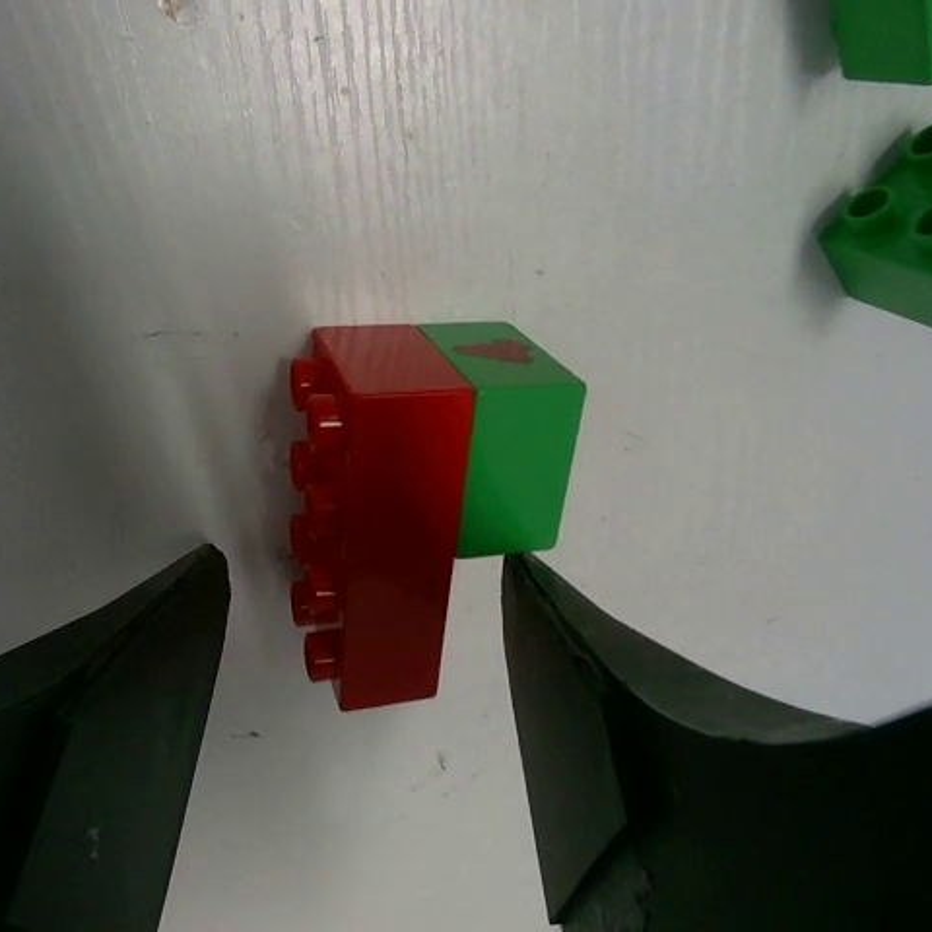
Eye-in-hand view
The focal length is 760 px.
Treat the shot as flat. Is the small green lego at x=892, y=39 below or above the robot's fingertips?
In the shot, the small green lego at x=892, y=39 is above the robot's fingertips.
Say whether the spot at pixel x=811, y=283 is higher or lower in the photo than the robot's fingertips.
In the photo, the spot at pixel x=811, y=283 appears higher than the robot's fingertips.
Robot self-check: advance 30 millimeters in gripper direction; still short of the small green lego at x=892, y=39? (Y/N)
Y
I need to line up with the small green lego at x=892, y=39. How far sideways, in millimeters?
From here, 87 millimeters right.
